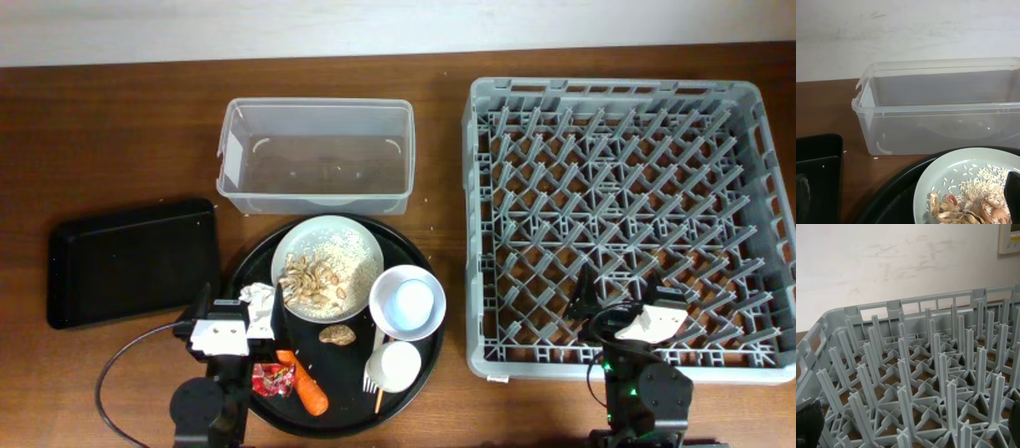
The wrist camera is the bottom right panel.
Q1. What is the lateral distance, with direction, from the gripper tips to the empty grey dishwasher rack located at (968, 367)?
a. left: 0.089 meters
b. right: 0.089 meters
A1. b

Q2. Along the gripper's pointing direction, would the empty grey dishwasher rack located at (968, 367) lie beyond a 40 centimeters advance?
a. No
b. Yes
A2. a

